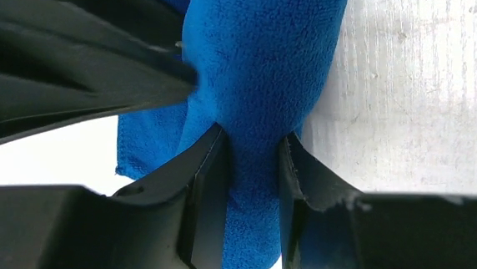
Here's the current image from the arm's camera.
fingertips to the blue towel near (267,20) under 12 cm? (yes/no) yes
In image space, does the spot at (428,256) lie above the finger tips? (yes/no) no
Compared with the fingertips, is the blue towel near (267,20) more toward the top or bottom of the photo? top
